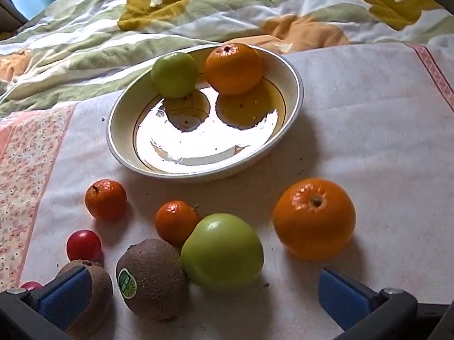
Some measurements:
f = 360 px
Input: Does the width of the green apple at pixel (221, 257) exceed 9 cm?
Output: no
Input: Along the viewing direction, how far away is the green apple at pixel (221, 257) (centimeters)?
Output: The depth is 23.0 cm.
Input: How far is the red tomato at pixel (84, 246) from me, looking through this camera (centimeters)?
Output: Roughly 28.9 cm.
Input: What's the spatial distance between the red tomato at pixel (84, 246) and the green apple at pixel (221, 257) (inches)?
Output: Roughly 5.0 in.
